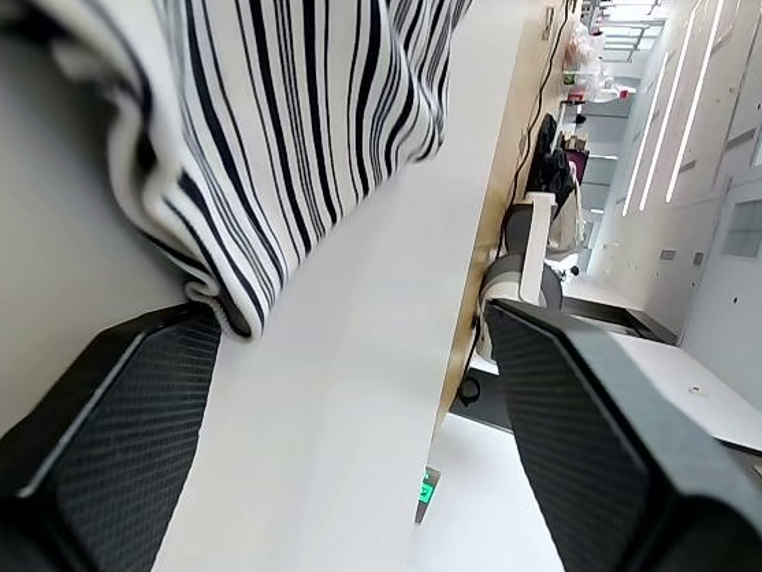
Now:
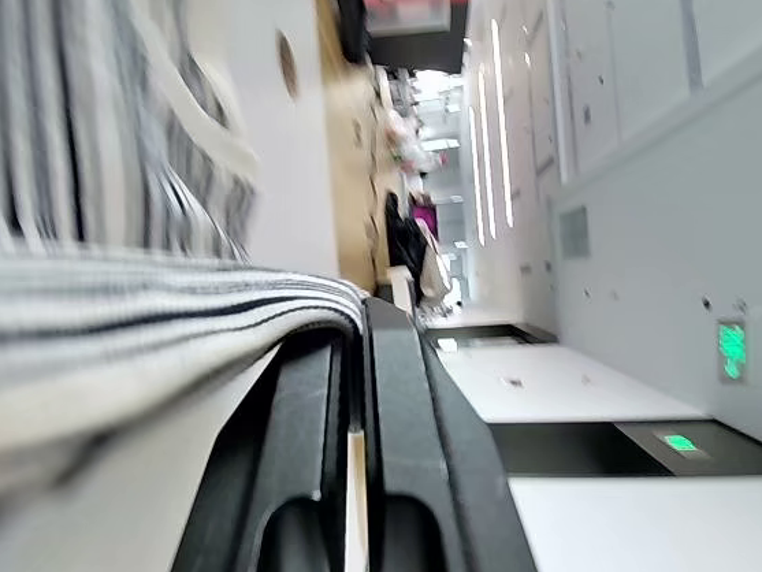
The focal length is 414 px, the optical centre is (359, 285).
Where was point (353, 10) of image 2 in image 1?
out of view
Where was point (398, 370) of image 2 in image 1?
moved
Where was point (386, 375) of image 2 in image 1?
moved
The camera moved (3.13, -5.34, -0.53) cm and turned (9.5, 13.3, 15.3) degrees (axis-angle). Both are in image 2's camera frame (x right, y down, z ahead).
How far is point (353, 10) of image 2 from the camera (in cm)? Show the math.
Match in image 1: out of view, so can't triangulate
Depth by eye ≈ 61.3 cm
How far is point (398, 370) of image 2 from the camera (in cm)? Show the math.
Match in image 1: it moved, so can't triangulate
Depth by eye ≈ 6.8 cm
